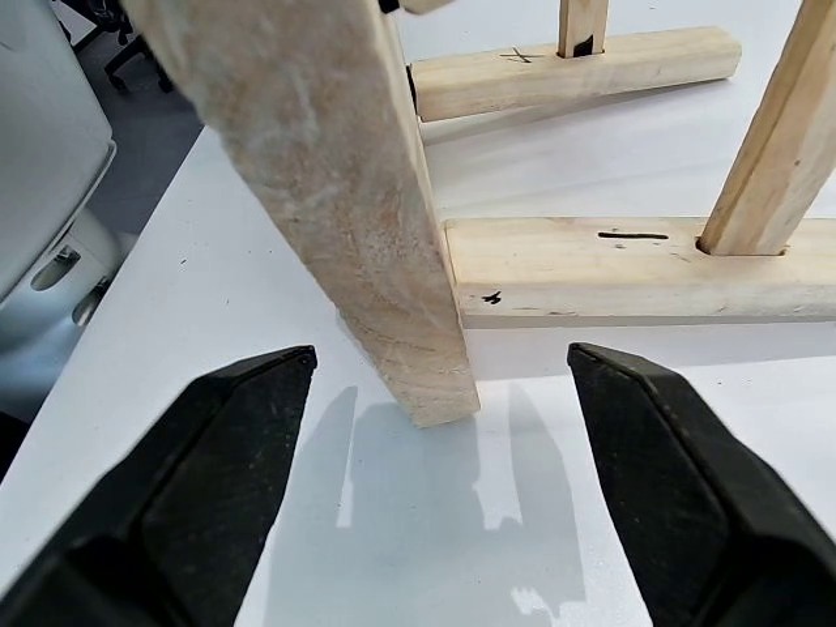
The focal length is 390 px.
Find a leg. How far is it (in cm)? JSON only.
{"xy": [627, 268], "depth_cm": 13.3}
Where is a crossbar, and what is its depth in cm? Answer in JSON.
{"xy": [784, 145], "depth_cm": 10.5}
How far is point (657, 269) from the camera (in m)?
0.133
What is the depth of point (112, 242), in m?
0.201
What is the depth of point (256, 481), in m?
0.075
